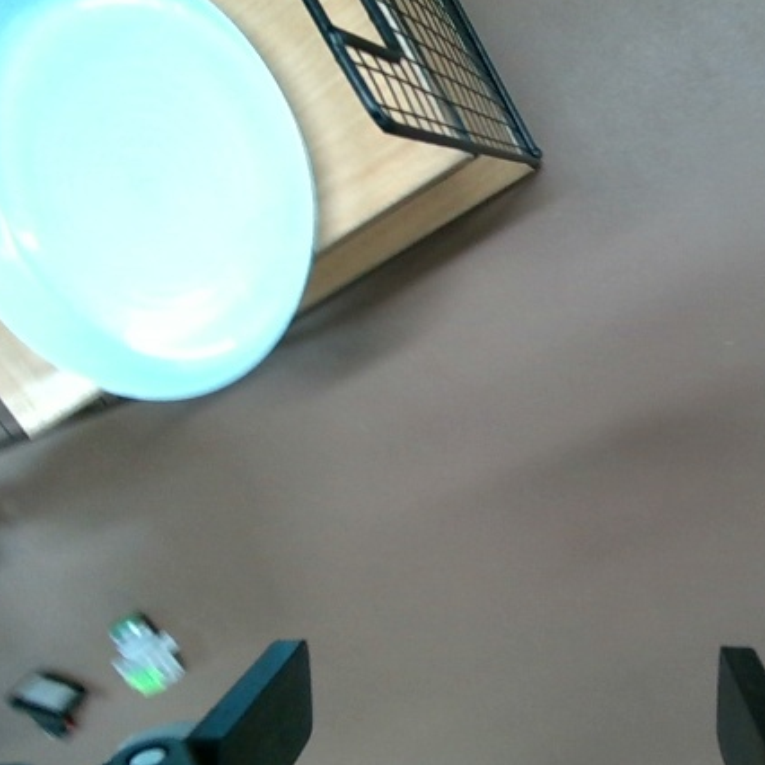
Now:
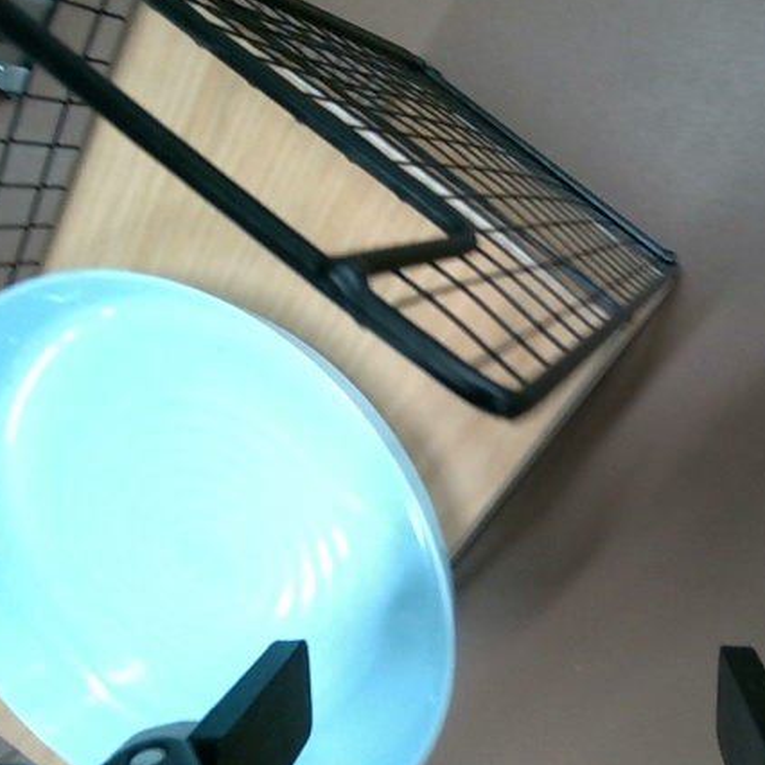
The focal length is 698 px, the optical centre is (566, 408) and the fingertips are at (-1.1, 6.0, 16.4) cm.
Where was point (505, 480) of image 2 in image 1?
[366, 217]
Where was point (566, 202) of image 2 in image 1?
[479, 79]
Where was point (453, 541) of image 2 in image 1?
[320, 242]
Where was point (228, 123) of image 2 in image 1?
out of view
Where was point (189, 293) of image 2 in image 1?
[203, 3]
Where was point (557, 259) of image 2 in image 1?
[446, 100]
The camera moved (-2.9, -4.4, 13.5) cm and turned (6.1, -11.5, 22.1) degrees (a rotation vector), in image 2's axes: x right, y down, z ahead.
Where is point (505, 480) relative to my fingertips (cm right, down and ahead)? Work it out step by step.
In image 1: (366, 217)
Lens distortion: small
With the camera's turn undone = (366, 217) rotated by (-6.1, 11.5, -22.1) degrees = (471, 357)
Shift in y = 357 - 480 = -123 px
Pixels from centre = 357 - 408 = -51 px
Depth = (focal length × move down - pixels from centre × move ahead) / shift = (698 × (-4.4) - (-51) × 13.5) / (-123) = (-3071.2 - (-688.5)) / (-123) = -2382.7 / (-123) = 19.4 cm
Right of the camera = (x - centre x) × depth / focal length = (505 - 566) × 19.4 / 698 = -1.7 cm
Down from the camera = (y - centre y) × depth / focal length = (480 - 408) × 19.4 / 698 = 2.0 cm
Offset = (right, down, depth) - fingertips = (-1.7, 2.0, 19.4) - (-1.1, 6.0, 16.4) = (-0.6, -4.0, 3.0) cm
Is that point where the fingertips would close? no
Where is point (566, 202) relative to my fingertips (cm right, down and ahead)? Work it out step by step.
In image 1: (479, 79)
Lens distortion: too large to triangulate
Estimated depth ≈ 27.4 cm
Right of the camera = (x - centre x) × depth / focal length = (566 - 566) × 27.4 / 698 = 0.0 cm
Down from the camera = (y - centre y) × depth / focal length = (202 - 408) × 27.4 / 698 = -8.1 cm
Offset = (right, down, depth) - fingertips = (0.0, -8.1, 27.4) - (-1.1, 6.0, 16.4) = (1.1, -14.1, 11.0) cm
Is that point where the fingertips would close? no
